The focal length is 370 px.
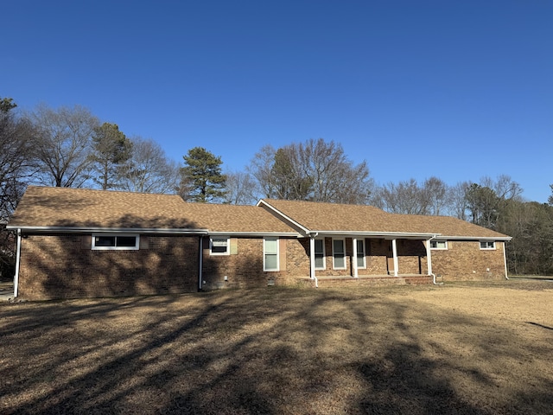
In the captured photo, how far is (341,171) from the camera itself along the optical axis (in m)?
35.9

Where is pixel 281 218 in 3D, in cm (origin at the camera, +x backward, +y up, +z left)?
(-1947, -57, -25)

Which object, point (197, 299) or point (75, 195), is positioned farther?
point (75, 195)

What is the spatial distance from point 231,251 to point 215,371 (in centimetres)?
1130

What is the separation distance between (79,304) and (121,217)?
4.09 meters

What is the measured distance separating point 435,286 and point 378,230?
371 cm

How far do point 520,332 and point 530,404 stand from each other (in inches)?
163

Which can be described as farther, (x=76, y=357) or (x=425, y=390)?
(x=76, y=357)

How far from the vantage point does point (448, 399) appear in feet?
13.9

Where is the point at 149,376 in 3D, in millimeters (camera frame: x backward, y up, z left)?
(-4867, -2236, 1675)

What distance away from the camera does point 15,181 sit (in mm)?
22703

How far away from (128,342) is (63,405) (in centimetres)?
266

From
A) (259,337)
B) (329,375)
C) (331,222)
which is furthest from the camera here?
(331,222)

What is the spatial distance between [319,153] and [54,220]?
87.1 ft

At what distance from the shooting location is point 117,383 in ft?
15.1

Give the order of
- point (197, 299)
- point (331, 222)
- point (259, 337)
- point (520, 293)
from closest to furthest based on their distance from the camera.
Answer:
point (259, 337), point (197, 299), point (520, 293), point (331, 222)

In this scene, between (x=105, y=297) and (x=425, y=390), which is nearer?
(x=425, y=390)

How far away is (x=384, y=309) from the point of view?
10.2 metres

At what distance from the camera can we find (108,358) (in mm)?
5625

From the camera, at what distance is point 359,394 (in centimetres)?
432

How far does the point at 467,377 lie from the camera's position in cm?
492

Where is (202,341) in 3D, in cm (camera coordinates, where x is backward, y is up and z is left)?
(-664, -243, 133)

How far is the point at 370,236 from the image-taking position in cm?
1842
